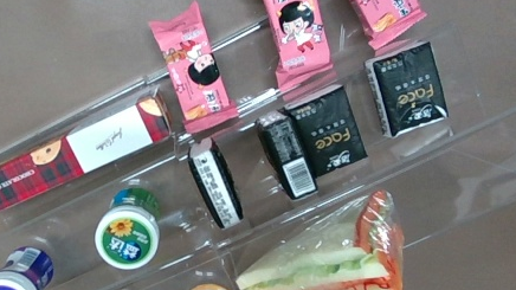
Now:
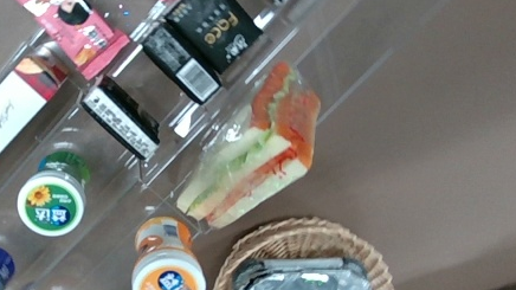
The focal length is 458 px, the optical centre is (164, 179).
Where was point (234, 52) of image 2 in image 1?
[336, 164]
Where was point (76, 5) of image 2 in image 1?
[207, 68]
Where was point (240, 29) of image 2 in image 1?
[350, 146]
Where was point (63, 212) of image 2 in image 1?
[135, 249]
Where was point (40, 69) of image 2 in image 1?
[160, 113]
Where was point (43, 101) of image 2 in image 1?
[149, 141]
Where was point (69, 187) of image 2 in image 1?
[151, 229]
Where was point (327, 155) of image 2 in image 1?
hidden
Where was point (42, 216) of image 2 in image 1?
[115, 245]
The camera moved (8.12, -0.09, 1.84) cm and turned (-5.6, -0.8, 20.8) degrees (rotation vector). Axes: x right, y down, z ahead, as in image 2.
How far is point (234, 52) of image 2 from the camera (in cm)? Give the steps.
Match in image 1: (336, 164)
Lens distortion: small
Without the rotation = (336, 164) rotated by (5.6, 0.8, -20.8) degrees = (321, 57)
Parallax in x = 321 - 234 = 87 px
Pixels from centre = 321 - 164 = 157 px
Depth = (focal length * move right - pixels from centre * move ahead) / parallax = (458 * 8.12 - 157 * 1.84) / 87 = (3718.96 - 288.88) / 87 = 3430.08 / 87 = 39.4 cm
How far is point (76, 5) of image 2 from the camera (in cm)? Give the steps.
Match in image 1: (207, 68)
Lens distortion: small
Without the rotation = (207, 68) rotated by (5.6, 0.8, -20.8) degrees = (163, 11)
Parallax in x = 163 - 76 = 87 px
Pixels from centre = 163 - 164 = -1 px
Depth = (focal length * move right - pixels from centre * move ahead) / parallax = (458 * 8.12 - (-1) * 1.84) / 87 = (3718.96 - (-1.84)) / 87 = 3720.8 / 87 = 42.8 cm
